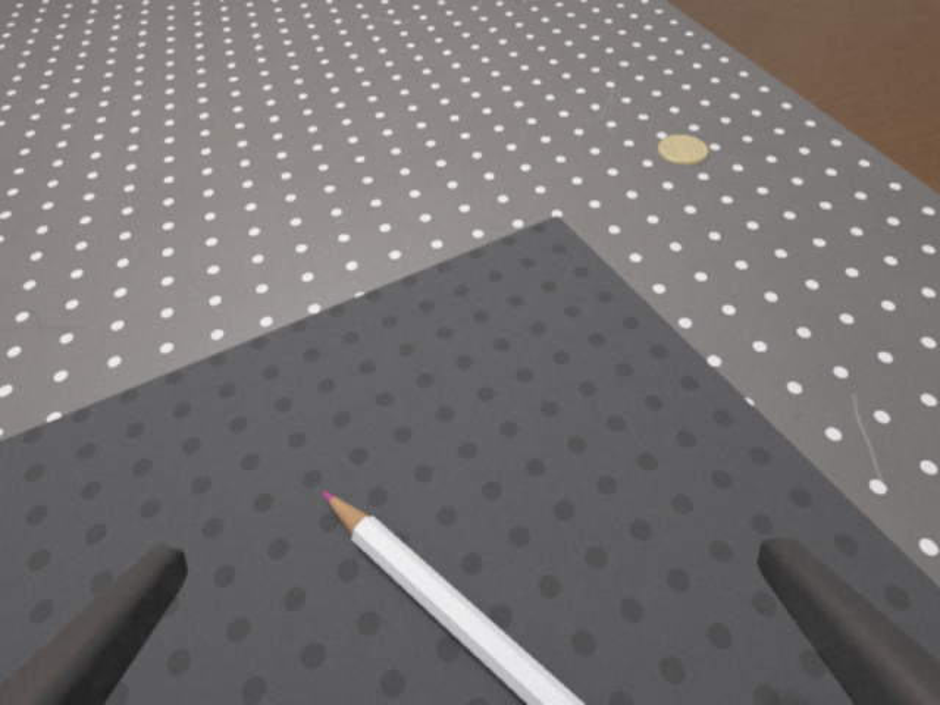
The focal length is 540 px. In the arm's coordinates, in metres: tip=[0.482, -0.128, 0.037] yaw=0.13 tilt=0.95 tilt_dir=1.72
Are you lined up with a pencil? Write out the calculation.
Pencil: at (454, 610)
Going straight down, the gripper lands at: (479, 612)
Offset right in the picture ≈ -0.006 m
Offset up in the picture ≈ 0.000 m
Picture right, in the arm's axes = (cos(yaw), sin(yaw)) = (cos(0.13), sin(0.13)) = (0.992, 0.130)
Picture up, in the arm's axes = (-sin(yaw), cos(yaw)) = (-0.130, 0.992)
Move = offset right × picture right + offset up × picture up = -0.006 × (0.992, 0.130) + 0.000 × (-0.130, 0.992) = (-0.006, -0.001) m
Target = tip + move = (0.482, -0.128) + (-0.006, -0.001) = (0.476, -0.129) m
Distance to move = √((-0.006)² + (-0.001)²) = 0.006 m
Lined up (within 0.02 m)? 0.006 < 0.02, so yes
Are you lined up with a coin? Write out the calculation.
Coin: at (683, 150)
Going straight down, the gripper lands at: (479, 612)
Offset right in the picture ≈ 0.103 m
Offset up in the picture ≈ 0.199 m
Picture right, in the arm's axes = (cos(yaw), sin(yaw)) = (cos(0.13), sin(0.13)) = (0.992, 0.130)
Picture up, in the arm's axes = (-sin(yaw), cos(yaw)) = (-0.130, 0.992)
Move = offset right × picture right + offset up × picture up = 0.103 × (0.992, 0.130) + 0.199 × (-0.130, 0.992) = (0.076, 0.211) m
Target = tip + move = (0.482, -0.128) + (0.076, 0.211) = (0.558, 0.083) m
Distance to move = √(0.076² + 0.211²) = 0.224 m
Lined up (within 0.02 m)? 0.224 ≥ 0.02, so no
